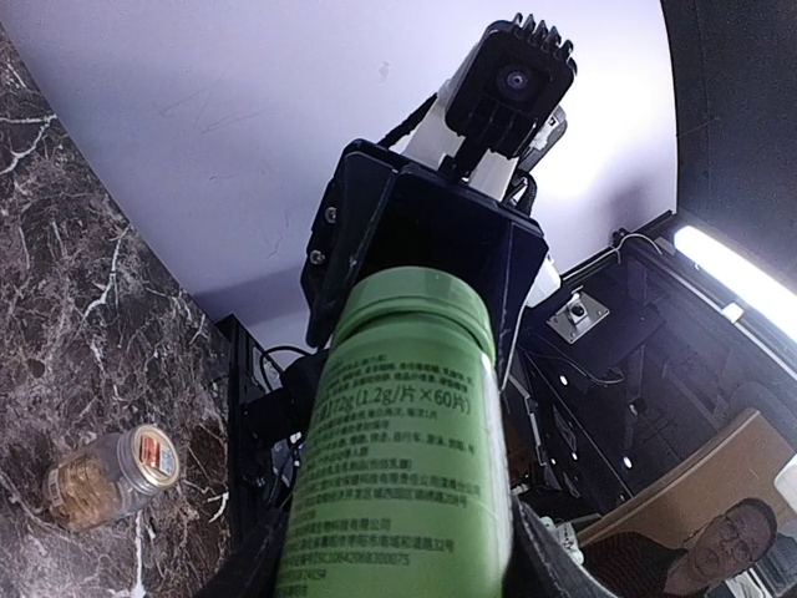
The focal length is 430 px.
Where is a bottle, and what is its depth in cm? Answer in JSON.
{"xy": [400, 513], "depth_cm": 6.5}
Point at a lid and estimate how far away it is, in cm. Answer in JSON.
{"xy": [411, 289], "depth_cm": 10.7}
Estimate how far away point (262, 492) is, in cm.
44.9
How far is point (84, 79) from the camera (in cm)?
41.1
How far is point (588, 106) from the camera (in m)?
0.63
